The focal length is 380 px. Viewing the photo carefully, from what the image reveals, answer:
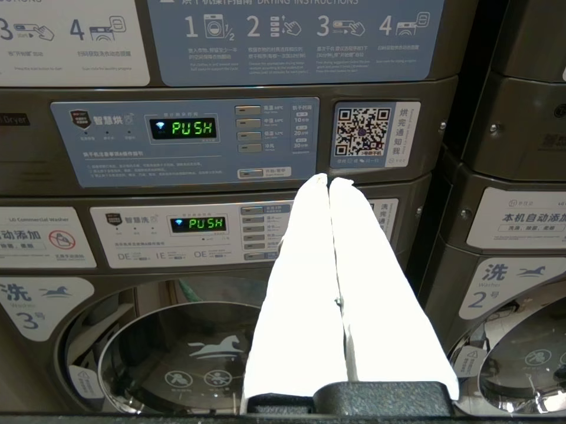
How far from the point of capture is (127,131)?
16.77 inches

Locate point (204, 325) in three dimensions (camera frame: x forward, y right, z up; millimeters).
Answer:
(670, -135, -196)

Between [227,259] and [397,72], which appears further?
[227,259]

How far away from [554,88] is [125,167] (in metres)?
0.499

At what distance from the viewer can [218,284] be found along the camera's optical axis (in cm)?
58.8

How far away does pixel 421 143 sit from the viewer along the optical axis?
1.564 ft

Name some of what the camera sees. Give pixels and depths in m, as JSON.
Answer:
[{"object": "control panels", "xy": [187, 142], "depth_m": 0.437}]

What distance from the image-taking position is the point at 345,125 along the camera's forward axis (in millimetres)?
449

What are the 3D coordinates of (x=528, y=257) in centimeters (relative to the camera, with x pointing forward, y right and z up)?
(59.3, 38.2, -7.1)

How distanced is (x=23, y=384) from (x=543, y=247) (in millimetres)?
968

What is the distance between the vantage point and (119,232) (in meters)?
0.512

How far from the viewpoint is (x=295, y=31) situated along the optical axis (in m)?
0.378

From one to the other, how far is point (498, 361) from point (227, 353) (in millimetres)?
550

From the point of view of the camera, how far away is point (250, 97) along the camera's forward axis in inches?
16.24

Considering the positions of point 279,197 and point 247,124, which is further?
point 279,197

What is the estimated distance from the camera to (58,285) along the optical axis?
0.577m

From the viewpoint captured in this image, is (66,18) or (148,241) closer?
(66,18)

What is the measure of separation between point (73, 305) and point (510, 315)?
74.1 centimetres
